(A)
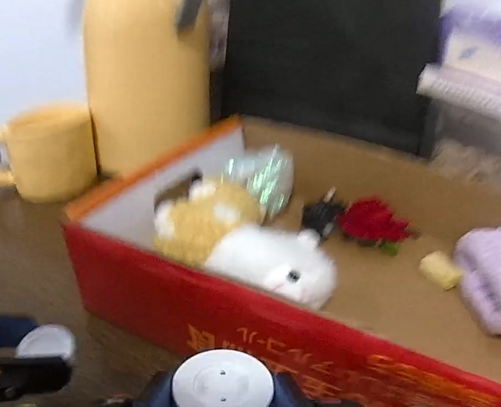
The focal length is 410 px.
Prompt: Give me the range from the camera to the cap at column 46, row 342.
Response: 173 millimeters

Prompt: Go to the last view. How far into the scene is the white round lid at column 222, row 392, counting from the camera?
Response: 116 millimeters

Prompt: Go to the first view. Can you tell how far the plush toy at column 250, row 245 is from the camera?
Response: 240 millimeters

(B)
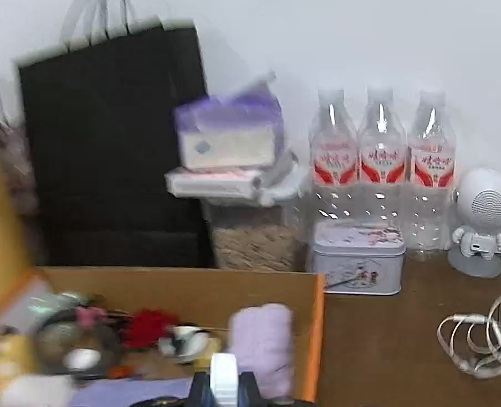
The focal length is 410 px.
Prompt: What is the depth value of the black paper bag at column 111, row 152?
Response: 495 millimeters

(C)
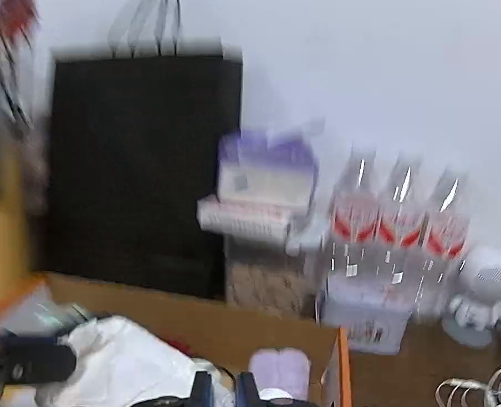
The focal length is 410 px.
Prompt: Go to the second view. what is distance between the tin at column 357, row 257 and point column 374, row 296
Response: 53 millimeters

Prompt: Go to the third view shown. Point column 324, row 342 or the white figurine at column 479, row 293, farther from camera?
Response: the white figurine at column 479, row 293

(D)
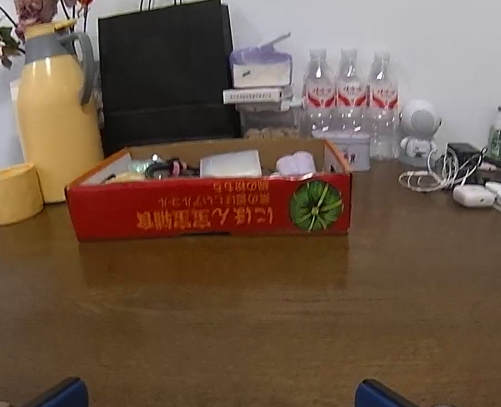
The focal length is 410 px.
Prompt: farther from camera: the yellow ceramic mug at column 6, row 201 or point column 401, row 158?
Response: point column 401, row 158

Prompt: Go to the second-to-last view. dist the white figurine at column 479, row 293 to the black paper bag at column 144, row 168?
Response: 459 millimeters

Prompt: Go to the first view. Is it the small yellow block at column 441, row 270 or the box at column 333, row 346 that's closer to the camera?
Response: the box

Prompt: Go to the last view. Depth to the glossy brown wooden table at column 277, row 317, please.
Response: 304 millimeters

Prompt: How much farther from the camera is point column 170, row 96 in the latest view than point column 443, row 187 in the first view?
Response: 410 millimeters

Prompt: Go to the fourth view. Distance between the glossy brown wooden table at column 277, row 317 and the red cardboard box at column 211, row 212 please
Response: 170 millimeters

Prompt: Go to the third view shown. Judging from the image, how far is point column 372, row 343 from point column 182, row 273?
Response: 247 millimeters

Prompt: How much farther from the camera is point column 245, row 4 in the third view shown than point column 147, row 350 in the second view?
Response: 141 millimeters

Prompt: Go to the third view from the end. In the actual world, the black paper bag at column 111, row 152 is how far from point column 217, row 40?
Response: 202 millimeters

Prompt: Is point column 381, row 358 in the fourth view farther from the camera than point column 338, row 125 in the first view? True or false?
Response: false

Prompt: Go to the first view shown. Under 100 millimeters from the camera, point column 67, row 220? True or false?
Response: false

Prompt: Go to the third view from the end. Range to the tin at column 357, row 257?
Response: 440 millimeters

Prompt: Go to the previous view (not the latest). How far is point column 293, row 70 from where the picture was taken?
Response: 525 millimeters

